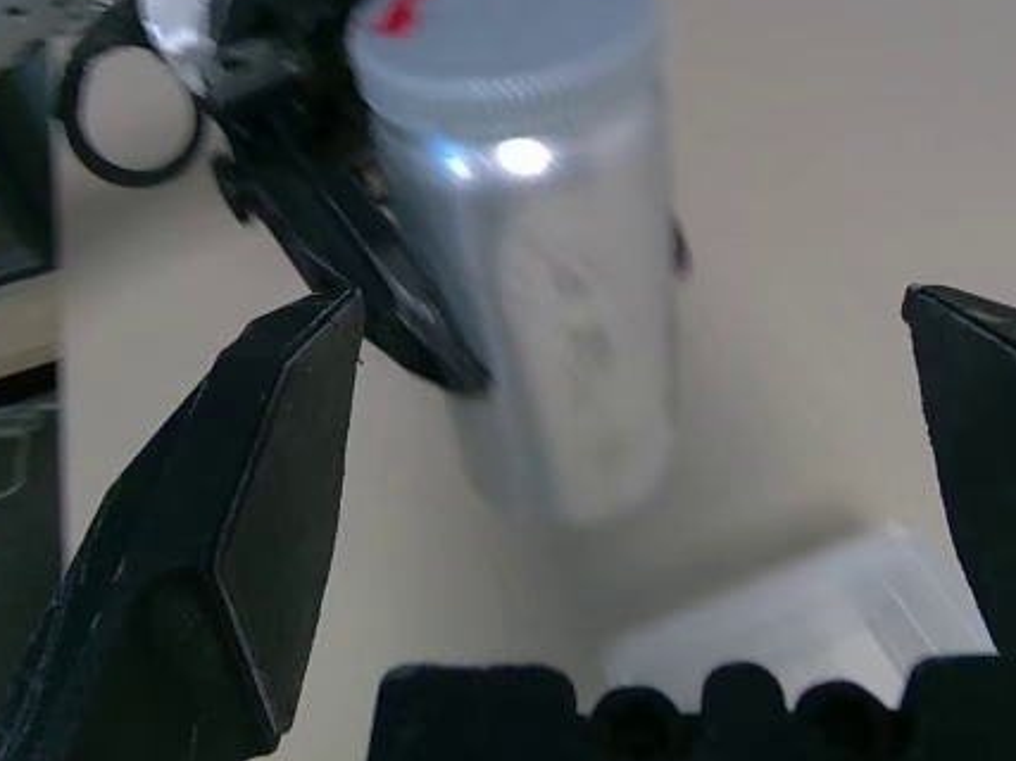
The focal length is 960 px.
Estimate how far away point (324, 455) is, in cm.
10.9
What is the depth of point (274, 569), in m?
0.091
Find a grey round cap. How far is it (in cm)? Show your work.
Pixel: (500, 41)
Opposite edges: (355, 65), (657, 20)
Span in the image = √((657 − 355)² + (65 − 20)²) = 305 px
True span ≈ 5.1 cm
Distance = focal length × true span / span in the image = 960 × 5.1 / 305 = 16.1 cm
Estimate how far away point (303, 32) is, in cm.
20.6
